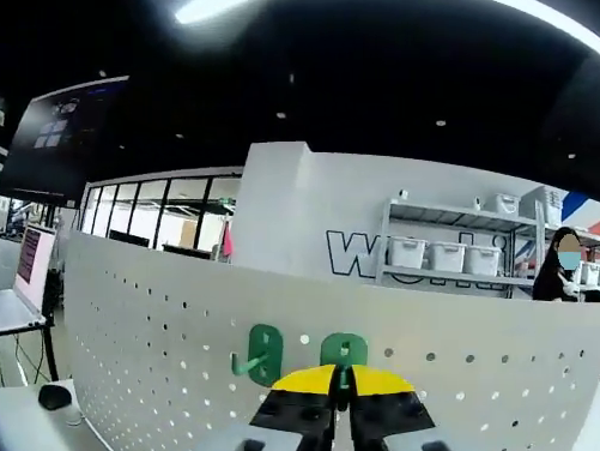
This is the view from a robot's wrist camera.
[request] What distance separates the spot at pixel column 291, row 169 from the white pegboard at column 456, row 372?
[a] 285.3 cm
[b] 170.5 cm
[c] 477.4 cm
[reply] a
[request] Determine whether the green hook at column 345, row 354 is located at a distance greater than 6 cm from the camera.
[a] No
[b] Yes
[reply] b
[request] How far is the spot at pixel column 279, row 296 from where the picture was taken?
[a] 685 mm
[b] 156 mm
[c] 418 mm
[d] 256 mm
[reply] b
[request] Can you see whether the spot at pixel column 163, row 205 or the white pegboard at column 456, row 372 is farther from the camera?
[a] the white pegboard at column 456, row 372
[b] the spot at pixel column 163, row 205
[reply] b
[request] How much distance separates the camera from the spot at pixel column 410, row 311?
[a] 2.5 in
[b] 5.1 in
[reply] b
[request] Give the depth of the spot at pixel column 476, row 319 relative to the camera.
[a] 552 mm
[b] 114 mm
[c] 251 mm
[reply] b
